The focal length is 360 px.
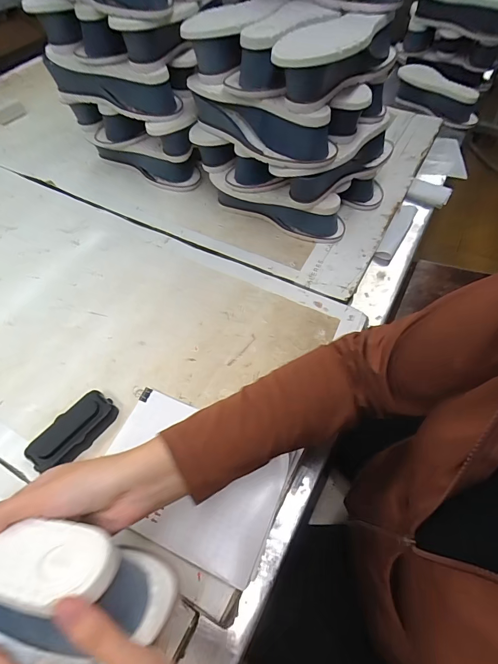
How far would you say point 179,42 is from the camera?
551 millimetres

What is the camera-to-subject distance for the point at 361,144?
595 mm

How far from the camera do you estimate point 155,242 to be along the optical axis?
65.6cm

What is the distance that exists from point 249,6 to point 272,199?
0.921ft

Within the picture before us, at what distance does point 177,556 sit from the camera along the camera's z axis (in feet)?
1.226

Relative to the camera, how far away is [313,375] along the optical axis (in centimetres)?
35.9

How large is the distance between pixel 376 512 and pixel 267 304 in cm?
31.7

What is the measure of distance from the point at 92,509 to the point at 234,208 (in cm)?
56.4

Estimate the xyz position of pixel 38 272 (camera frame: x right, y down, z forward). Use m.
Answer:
(-0.365, -0.103, 0.619)

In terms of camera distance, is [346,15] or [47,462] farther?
[346,15]

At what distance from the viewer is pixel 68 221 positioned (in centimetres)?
68.4

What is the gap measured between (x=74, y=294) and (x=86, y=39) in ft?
1.362

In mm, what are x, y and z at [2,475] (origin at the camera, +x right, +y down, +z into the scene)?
(-296, 172, 430)

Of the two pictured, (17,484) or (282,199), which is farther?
(282,199)

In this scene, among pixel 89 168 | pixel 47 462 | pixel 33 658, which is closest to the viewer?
pixel 33 658

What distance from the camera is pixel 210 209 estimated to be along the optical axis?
0.710 meters

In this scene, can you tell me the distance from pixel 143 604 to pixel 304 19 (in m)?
0.717

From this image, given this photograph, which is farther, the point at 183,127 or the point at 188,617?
the point at 183,127

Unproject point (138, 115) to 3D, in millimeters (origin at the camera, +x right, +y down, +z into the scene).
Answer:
(-196, -382, 632)

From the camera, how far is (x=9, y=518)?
11.06 inches

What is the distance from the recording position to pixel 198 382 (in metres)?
0.492

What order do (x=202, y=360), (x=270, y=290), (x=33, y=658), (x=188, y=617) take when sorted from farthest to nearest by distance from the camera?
1. (x=270, y=290)
2. (x=202, y=360)
3. (x=188, y=617)
4. (x=33, y=658)

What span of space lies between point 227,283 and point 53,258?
0.320m
